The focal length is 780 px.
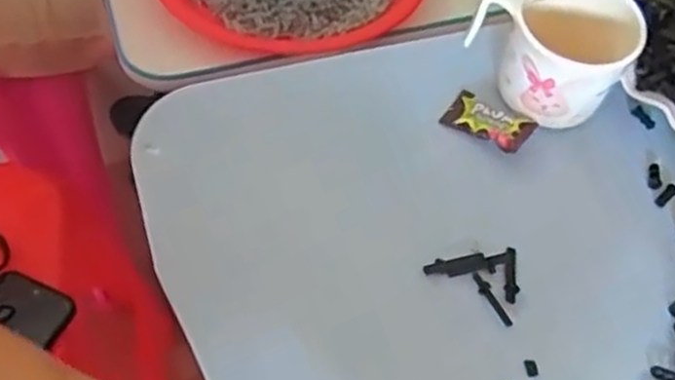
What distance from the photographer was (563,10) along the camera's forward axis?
47.4 centimetres

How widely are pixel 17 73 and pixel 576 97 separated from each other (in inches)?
26.22

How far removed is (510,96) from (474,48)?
0.046 m

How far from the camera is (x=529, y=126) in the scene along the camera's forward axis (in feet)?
1.570

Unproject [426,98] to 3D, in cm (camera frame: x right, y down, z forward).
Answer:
(5.7, -5.8, 49.5)

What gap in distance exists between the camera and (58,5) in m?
0.871

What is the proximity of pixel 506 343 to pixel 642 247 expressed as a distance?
0.108 meters

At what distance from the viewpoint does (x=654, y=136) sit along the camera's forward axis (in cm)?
49.2

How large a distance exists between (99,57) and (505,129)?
60.8cm

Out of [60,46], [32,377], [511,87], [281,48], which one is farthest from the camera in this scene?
[60,46]

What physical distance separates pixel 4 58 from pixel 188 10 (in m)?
0.341

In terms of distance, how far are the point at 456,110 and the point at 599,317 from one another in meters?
0.154

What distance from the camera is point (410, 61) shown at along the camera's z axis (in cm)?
51.0

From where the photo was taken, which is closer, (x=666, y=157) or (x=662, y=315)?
(x=662, y=315)

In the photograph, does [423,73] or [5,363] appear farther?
[423,73]

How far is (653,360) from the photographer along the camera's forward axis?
41.8 centimetres

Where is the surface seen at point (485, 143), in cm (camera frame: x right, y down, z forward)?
(9.2, -2.9, 48.2)

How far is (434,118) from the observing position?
0.490 metres

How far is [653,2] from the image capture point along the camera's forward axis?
53.2 cm

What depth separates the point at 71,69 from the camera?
924 mm

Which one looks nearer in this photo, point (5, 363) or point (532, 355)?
point (5, 363)

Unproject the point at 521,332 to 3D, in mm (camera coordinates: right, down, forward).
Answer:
(100, 78, 422)

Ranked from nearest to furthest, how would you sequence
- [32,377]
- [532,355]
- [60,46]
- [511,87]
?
1. [32,377]
2. [532,355]
3. [511,87]
4. [60,46]
